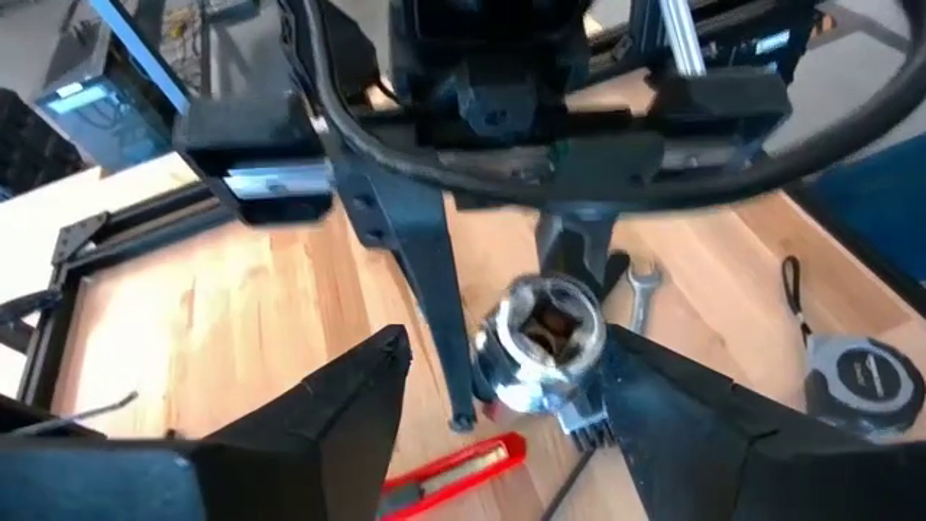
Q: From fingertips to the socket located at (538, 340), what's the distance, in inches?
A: 0.6in
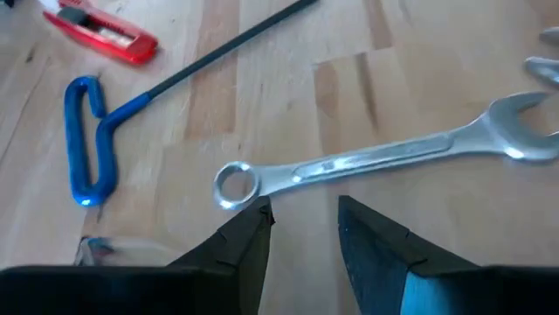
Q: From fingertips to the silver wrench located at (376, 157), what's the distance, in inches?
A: 1.5in
